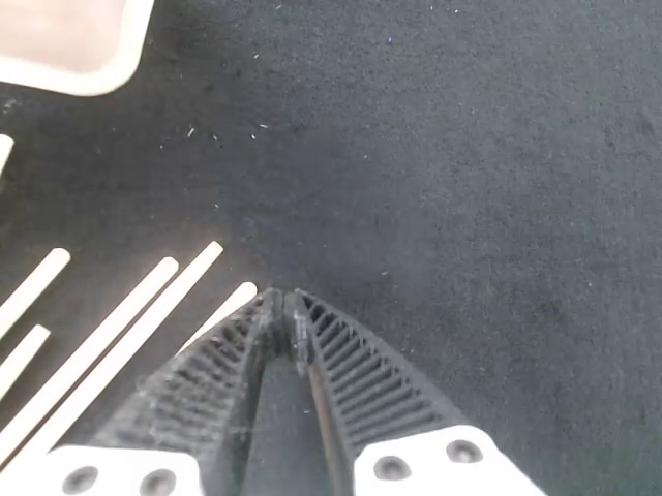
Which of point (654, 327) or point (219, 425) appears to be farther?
point (654, 327)

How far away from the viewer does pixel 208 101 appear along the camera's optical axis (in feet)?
0.572

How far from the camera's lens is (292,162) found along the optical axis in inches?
6.80

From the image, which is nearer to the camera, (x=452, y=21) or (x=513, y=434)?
(x=513, y=434)

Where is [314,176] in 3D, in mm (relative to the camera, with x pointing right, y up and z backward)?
(-4, 24, -173)

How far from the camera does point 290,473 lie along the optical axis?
143 millimetres

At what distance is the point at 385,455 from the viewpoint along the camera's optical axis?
77mm

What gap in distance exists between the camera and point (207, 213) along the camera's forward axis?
0.162 metres

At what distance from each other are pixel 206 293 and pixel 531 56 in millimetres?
168

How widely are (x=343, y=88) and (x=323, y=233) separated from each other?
0.061 meters

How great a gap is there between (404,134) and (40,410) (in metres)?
0.153

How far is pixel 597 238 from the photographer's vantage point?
183 mm

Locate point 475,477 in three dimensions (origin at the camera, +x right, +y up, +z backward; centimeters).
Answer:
(2.3, -3.7, -7.3)

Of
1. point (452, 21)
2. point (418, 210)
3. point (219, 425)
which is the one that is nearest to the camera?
point (219, 425)

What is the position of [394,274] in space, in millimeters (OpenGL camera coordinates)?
(25, -12, -167)

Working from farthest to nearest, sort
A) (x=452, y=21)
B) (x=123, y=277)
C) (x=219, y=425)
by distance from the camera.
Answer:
(x=452, y=21)
(x=123, y=277)
(x=219, y=425)

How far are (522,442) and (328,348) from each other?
0.091 meters

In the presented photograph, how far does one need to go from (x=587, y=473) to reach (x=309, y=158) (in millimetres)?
144

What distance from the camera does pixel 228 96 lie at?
0.578ft

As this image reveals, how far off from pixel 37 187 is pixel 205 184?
0.176 ft

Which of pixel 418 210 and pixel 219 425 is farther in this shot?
pixel 418 210

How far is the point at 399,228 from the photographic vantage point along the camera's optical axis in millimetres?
172

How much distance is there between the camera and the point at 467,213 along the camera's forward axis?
0.583ft
